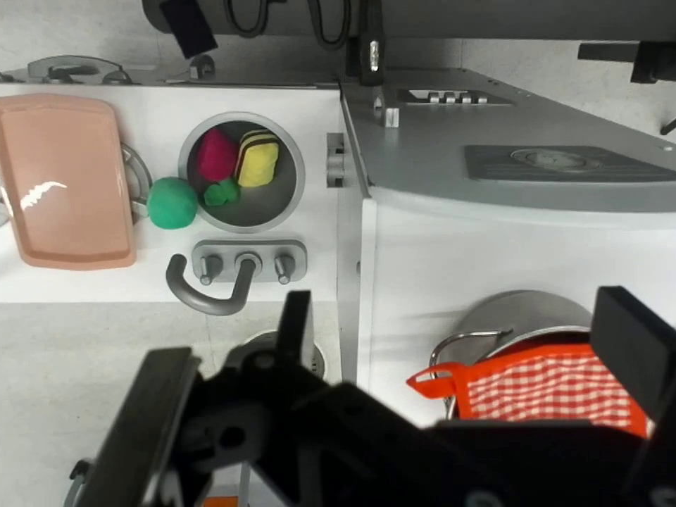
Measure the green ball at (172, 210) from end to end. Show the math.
True size ≈ 6.5 cm
Edges: (172, 177), (172, 229)
Size in the image = 229 - 177 = 52 px
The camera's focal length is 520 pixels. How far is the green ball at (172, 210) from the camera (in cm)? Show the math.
Distance = focal length × true size / size in the image = 520 × 6.5 / 52 = 65.0 cm
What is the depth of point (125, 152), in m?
0.65
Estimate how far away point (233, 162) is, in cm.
69.1
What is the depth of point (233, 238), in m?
0.72
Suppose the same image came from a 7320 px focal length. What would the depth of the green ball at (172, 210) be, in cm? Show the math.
Distance = focal length × true size / size in the image = 7320 × 6.5 / 52 = 915.0 cm
